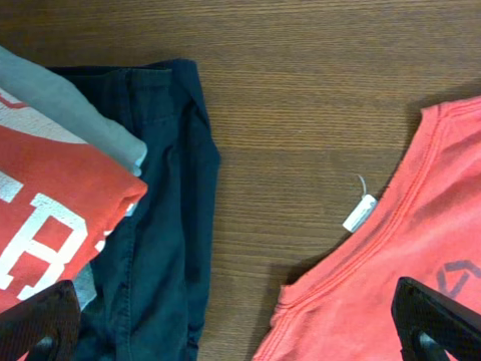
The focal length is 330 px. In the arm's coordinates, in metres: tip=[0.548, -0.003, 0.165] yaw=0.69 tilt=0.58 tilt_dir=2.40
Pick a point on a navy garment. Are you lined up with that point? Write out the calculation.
Navy garment: pixel (142, 319)
Spot straight below the gripper: (254, 247)
Offset right in the picture: about -0.076 m
Offset up in the picture: about -0.049 m
Picture right, in the arm's axes = (cos(yaw), sin(yaw)) = (cos(0.69), sin(0.69)) = (0.771, 0.637)
Picture up, in the arm's axes = (-sin(yaw), cos(yaw)) = (-0.637, 0.771)
Move = offset right * picture right + offset up * picture up = -0.076 * (0.771, 0.637) + (-0.049) * (-0.637, 0.771) = (-0.027, -0.086) m
Goal = tip + move = (0.548, -0.003) + (-0.027, -0.086) = (0.521, -0.089) m
Distance to move = sqrt((-0.027)^2 + (-0.086)^2) = 0.090 m
Lined up (within 0.02 m)? 0.090 >= 0.02, so no
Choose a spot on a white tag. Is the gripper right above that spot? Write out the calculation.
White tag: pixel (365, 207)
Spot straight below the gripper: (254, 247)
Offset right in the picture: about 0.088 m
Offset up in the picture: about 0.033 m
Picture right, in the arm's axes = (cos(yaw), sin(yaw)) = (cos(0.69), sin(0.69)) = (0.771, 0.637)
Picture up, in the arm's axes = (-sin(yaw), cos(yaw)) = (-0.637, 0.771)
Move = offset right * picture right + offset up * picture up = 0.088 * (0.771, 0.637) + 0.033 * (-0.637, 0.771) = (0.047, 0.081) m
Goal = tip + move = (0.548, -0.003) + (0.047, 0.081) = (0.595, 0.078) m
Distance to move = sqrt(0.047^2 + 0.081^2) = 0.094 m
Lined up (within 0.02 m)? 0.094 >= 0.02, so no
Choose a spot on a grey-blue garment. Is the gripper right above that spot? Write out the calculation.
Grey-blue garment: pixel (31, 83)
Spot straight below the gripper: (254, 247)
Offset right in the picture: about -0.143 m
Offset up in the picture: about 0.108 m
Picture right, in the arm's axes = (cos(yaw), sin(yaw)) = (cos(0.69), sin(0.69)) = (0.771, 0.637)
Picture up, in the arm's axes = (-sin(yaw), cos(yaw)) = (-0.637, 0.771)
Move = offset right * picture right + offset up * picture up = -0.143 * (0.771, 0.637) + 0.108 * (-0.637, 0.771) = (-0.179, -0.008) m
Goal = tip + move = (0.548, -0.003) + (-0.179, -0.008) = (0.369, -0.011) m
Distance to move = sqrt((-0.179)^2 + (-0.008)^2) = 0.179 m
Lined up (within 0.02 m)? 0.179 >= 0.02, so no
